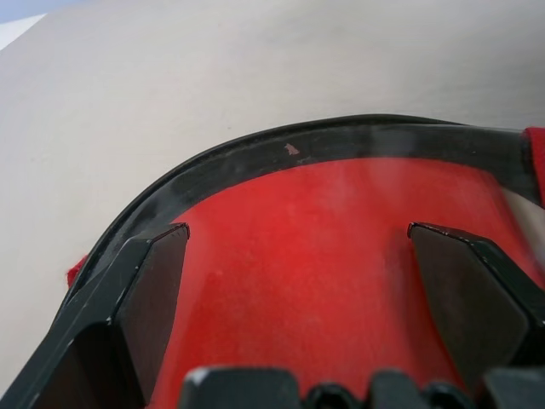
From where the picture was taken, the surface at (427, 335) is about 8.9 cm away.
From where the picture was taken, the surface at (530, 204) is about 11.0 cm away.
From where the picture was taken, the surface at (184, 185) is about 15.2 cm away.
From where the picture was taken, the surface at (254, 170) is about 15.2 cm away.
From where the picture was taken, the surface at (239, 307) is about 10.6 cm away.
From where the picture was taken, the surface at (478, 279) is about 7.1 cm away.
